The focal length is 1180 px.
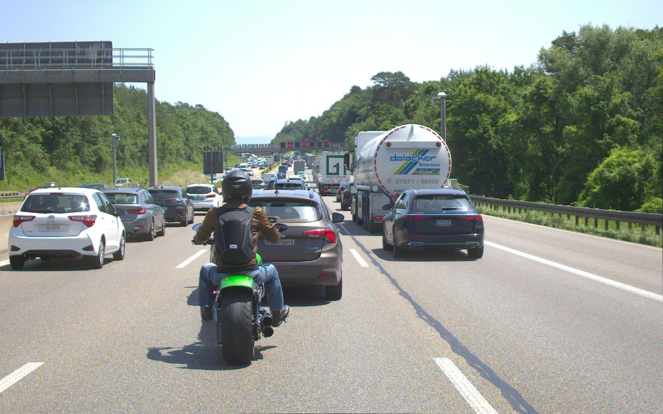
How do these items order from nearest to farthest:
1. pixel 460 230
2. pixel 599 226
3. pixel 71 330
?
pixel 71 330
pixel 460 230
pixel 599 226

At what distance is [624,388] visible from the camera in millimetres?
8986

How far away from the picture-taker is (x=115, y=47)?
6327 centimetres

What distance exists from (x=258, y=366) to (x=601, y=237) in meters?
25.4

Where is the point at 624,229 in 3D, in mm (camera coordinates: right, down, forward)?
(8682, 783, 34830)

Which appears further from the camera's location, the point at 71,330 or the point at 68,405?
the point at 71,330

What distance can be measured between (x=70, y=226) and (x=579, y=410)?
48.0ft

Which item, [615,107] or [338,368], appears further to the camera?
[615,107]

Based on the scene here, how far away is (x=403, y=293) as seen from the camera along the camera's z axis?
16951mm

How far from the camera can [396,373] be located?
9745 millimetres

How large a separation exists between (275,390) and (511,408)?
1.80m

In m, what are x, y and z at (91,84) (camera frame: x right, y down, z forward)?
(-13.01, -6.42, 64.65)

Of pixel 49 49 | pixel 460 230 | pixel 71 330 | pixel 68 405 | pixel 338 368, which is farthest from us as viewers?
pixel 49 49

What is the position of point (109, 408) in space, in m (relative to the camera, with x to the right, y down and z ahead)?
(-1.51, 1.41, 8.13)

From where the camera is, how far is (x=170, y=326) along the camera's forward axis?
509 inches

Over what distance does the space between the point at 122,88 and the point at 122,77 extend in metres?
1.50

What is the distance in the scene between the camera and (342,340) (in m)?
11.7

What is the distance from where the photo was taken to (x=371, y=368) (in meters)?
10.0

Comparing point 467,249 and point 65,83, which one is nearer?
point 467,249

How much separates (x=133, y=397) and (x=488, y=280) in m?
11.5

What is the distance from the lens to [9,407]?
322 inches

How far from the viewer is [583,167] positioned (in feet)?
257

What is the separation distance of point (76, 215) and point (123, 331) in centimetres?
923
